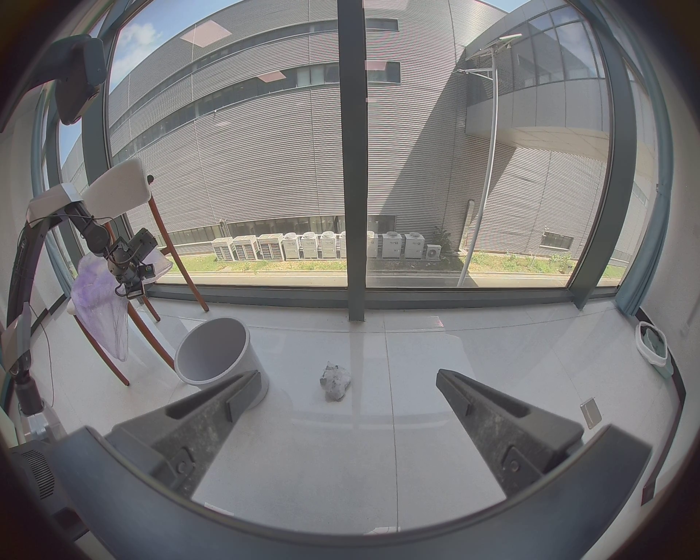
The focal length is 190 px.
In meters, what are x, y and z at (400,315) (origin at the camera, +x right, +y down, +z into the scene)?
(0.231, 0.153, 0.816)

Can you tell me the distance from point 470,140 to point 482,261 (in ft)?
1.768

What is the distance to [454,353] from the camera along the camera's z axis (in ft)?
2.068

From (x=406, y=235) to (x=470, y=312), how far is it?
48.1 centimetres

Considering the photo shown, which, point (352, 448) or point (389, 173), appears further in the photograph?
point (389, 173)

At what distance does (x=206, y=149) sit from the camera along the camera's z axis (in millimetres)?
572

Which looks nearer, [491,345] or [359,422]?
[359,422]

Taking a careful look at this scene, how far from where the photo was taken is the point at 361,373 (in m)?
0.600

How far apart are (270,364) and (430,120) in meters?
1.042

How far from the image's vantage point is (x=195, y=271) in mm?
942

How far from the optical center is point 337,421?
0.471m

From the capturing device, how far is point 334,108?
1.630ft

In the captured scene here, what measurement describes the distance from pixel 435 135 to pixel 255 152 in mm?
669

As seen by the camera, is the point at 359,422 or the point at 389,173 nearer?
the point at 359,422

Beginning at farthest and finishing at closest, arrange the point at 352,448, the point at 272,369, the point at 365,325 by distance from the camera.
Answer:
the point at 365,325, the point at 272,369, the point at 352,448

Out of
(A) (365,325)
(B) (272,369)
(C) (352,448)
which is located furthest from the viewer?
(A) (365,325)

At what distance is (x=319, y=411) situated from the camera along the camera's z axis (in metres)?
0.495

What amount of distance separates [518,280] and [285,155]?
1.271 meters

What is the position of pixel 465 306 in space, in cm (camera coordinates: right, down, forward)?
(56.8, 12.4, 82.1)

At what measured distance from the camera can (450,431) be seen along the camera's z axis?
0.414 meters

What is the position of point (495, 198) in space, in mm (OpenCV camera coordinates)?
(613, -345, 625)

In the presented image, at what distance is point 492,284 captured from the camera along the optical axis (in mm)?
847

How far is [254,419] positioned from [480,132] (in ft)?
4.101
